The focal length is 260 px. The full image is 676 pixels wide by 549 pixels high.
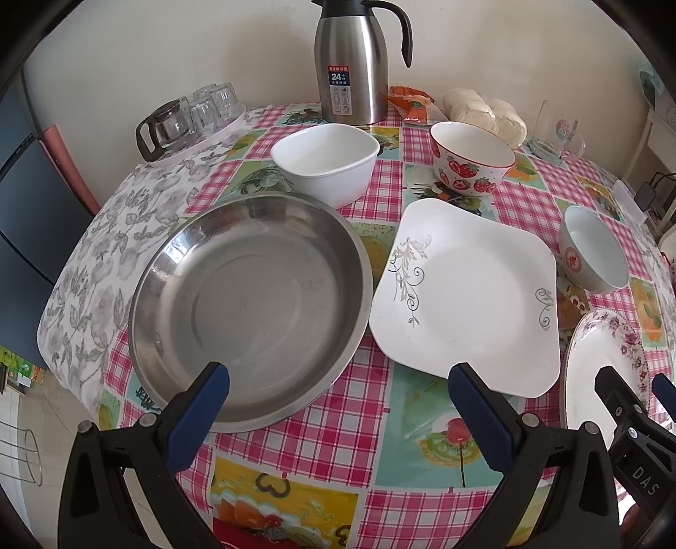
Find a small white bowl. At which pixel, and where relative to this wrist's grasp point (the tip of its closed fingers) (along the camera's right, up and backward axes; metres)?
(325, 163), offset (-0.014, 0.201, -0.180)

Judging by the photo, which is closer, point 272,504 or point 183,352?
point 272,504

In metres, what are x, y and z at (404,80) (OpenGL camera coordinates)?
(0.148, 0.457, -0.414)

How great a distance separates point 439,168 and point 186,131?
1.682 feet

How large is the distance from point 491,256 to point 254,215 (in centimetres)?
25.3

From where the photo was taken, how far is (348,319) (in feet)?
0.68

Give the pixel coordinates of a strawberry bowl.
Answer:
[471,158]

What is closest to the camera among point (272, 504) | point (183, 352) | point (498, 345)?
point (272, 504)

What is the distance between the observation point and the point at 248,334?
213mm

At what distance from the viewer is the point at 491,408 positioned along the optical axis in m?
0.07

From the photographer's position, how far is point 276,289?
234 millimetres

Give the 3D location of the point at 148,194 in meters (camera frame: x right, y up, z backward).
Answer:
(-0.351, 0.179, -0.364)

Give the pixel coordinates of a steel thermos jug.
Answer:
(353, 63)

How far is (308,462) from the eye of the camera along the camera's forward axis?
0.15m

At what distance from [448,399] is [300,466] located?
120 mm

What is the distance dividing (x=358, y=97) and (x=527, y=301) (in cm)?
39.3

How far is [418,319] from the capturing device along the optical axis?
0.650 ft

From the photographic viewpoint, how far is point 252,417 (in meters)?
0.15

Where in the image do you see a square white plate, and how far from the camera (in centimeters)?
(465, 296), 20.8 centimeters

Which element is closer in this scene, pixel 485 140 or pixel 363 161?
pixel 363 161

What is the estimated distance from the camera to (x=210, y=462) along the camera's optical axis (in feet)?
0.51

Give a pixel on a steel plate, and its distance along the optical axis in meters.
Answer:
[249,304], 0.228 meters
